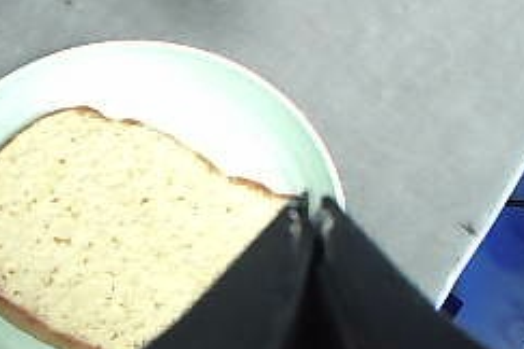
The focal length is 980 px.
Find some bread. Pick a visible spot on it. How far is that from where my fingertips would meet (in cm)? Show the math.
Where the fingertips would meet: pixel (310, 229), depth ~ 13.3 cm
Bread: pixel (91, 229), depth ~ 45.2 cm
Ahead = object depth - fingertip depth = 45.2 - 13.3 = 31.9 cm
Right of the fingertips ~ -10.1 cm
Down from the fingertips ~ 6.5 cm
Total distance = sqrt(ahead**2 + right**2 + down**2) = sqrt(31.9**2 + (-10.1)**2 + 6.5**2) = 34.1 cm
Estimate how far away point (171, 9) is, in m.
0.550
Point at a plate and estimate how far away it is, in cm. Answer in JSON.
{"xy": [197, 95], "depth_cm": 51.2}
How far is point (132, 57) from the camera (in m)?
0.516
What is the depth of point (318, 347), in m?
0.113
